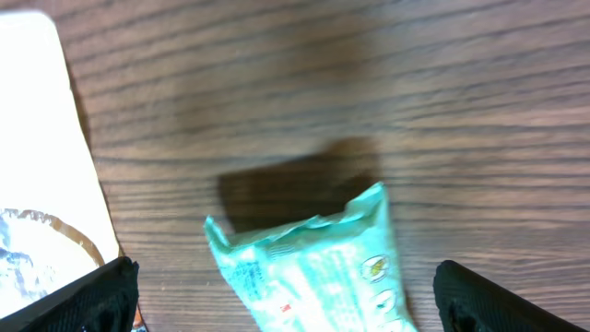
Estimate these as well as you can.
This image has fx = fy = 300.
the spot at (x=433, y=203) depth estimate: 131 millimeters
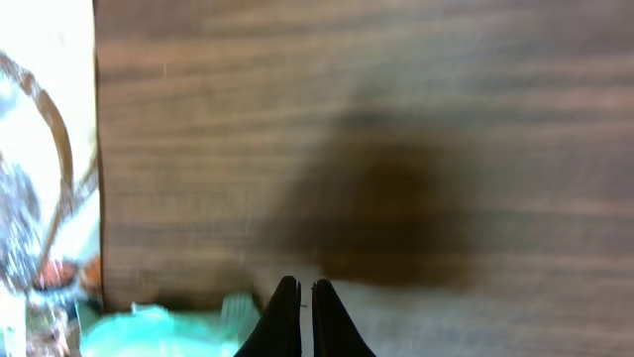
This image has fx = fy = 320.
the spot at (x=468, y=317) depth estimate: 104 millimeters
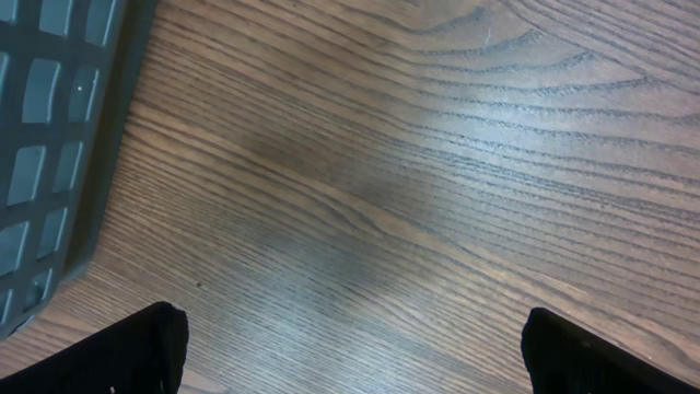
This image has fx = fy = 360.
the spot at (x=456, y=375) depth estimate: 228 millimeters
